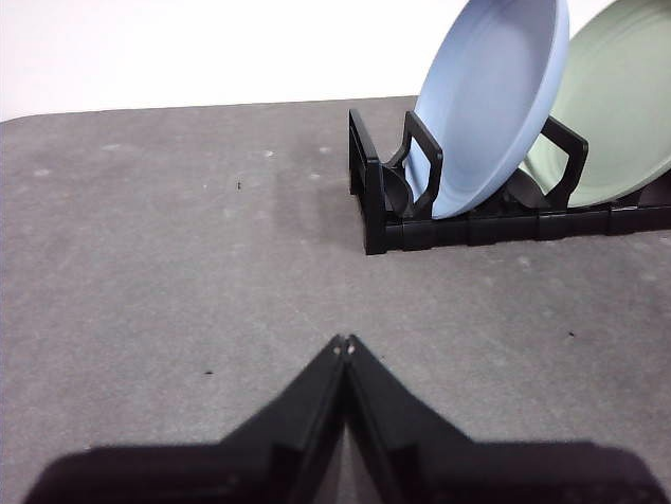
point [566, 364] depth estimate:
27.1 cm.
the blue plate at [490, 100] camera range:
38.0 cm.
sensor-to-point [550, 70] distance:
28.4 cm.
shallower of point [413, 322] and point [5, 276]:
Point [413, 322].
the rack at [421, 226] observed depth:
36.7 cm.
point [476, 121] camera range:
39.3 cm.
